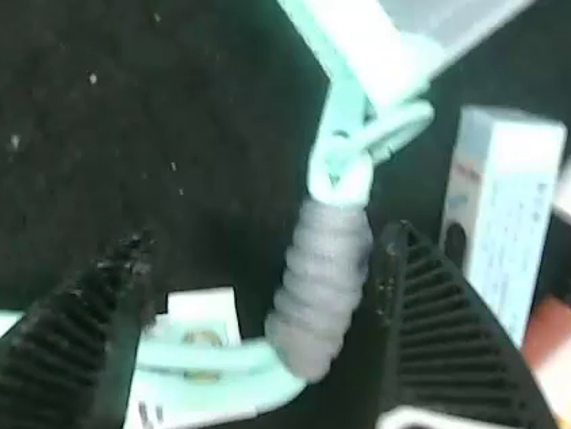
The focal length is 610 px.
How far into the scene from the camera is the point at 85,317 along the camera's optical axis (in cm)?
10.3

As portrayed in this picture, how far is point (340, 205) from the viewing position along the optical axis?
4.88 inches

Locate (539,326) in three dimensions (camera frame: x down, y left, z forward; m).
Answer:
(0.027, -0.060, 0.159)

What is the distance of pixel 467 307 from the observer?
109mm

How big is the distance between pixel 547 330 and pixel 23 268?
0.124 meters

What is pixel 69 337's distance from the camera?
3.85 inches

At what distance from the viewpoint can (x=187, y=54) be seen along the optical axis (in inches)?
5.05

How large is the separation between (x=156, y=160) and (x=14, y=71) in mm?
36

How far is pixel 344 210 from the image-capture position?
0.124 m

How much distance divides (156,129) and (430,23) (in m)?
0.064

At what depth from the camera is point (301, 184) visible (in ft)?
0.464

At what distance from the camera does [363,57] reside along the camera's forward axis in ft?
0.353

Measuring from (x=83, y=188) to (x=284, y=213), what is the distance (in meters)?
0.046

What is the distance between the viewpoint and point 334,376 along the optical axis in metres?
0.158

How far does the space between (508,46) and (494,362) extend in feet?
0.244

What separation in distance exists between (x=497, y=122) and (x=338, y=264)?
44mm

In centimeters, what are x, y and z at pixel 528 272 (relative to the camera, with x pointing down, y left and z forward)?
(1.2, -5.2, 14.1)

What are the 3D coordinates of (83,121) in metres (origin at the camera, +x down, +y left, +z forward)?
(-0.020, 0.044, 0.129)
